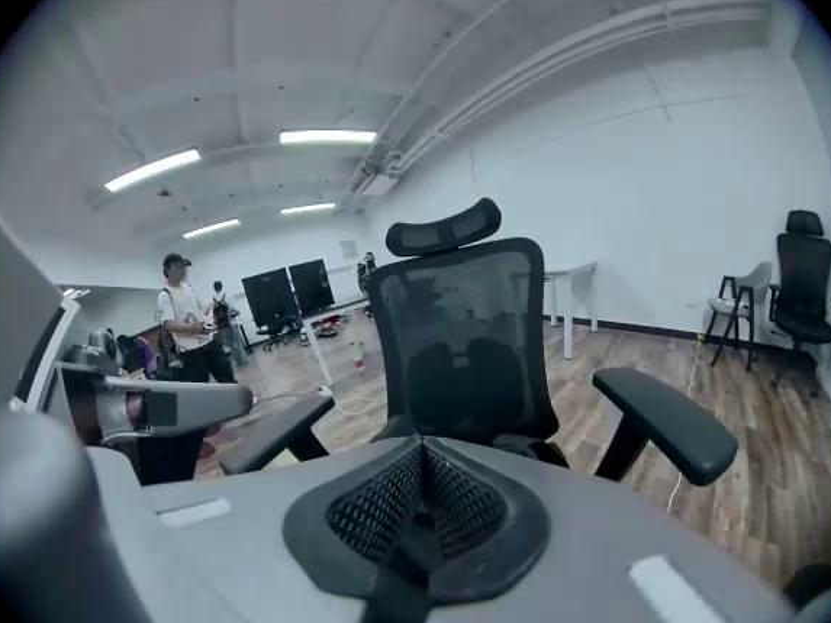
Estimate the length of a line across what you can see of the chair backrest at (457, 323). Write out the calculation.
True size ≈ 46.5 cm
Opposite edges: (379, 331), (541, 316)
Size in pixels = √((541 - 379)² + (331 - 316)²) = 163 px
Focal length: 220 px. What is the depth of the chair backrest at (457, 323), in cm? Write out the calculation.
Depth = focal length × true size / size in pixels = 220 × 46.5 / 163 = 62.8 cm
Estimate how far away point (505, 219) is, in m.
2.740
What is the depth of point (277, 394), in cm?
214.0
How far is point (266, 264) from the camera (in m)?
4.643
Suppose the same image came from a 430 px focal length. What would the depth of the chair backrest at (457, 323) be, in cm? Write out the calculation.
Depth = focal length × true size / size in pixels = 430 × 46.5 / 163 = 122.7 cm
